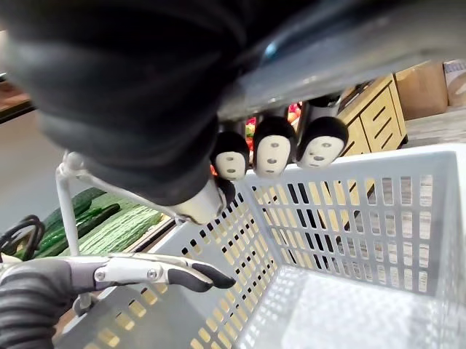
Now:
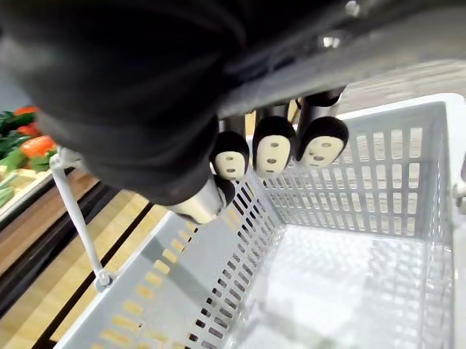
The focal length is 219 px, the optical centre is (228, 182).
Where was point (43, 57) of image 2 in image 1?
on the gripper
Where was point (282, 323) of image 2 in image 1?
out of view
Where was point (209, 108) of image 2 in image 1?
on the gripper
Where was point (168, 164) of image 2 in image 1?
on the gripper
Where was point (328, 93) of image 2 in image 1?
on the gripper
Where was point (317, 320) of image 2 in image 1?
out of view
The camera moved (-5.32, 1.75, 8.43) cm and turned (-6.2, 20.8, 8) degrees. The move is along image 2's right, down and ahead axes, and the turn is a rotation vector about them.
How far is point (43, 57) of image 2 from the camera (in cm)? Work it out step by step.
In image 1: it moves with the camera, so can't triangulate
Depth by eye ≈ 4.0 cm
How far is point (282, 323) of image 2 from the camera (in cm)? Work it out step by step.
In image 1: out of view, so can't triangulate
Depth by eye ≈ 28.6 cm
